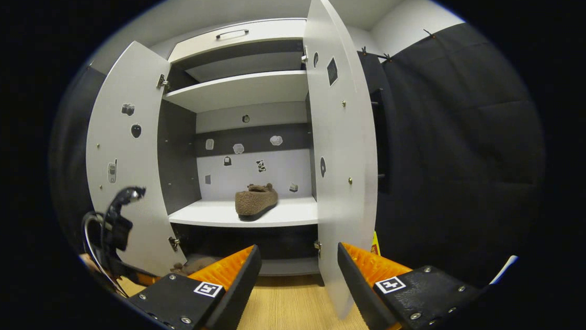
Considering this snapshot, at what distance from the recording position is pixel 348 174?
0.621ft

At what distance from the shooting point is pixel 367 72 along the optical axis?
91.3 cm

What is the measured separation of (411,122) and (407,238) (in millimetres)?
839

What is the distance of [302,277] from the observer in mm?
496

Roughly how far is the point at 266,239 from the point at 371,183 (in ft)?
1.957

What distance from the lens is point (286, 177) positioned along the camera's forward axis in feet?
2.375

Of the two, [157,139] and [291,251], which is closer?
[157,139]

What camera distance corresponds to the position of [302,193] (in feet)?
2.398

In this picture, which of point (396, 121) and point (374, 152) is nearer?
point (374, 152)

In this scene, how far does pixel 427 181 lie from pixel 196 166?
1.217 m

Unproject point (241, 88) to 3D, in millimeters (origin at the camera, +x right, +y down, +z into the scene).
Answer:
(-174, -296, 490)

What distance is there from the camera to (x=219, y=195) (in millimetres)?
707

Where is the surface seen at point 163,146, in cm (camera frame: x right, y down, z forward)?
(-44.3, -7.4, 44.2)

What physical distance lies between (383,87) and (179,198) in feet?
4.430

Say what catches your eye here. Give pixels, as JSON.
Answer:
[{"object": "handle", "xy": [231, 32]}]

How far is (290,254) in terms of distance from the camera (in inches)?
19.66

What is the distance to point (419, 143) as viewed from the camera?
76.5 cm

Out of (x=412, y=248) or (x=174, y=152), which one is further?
(x=412, y=248)
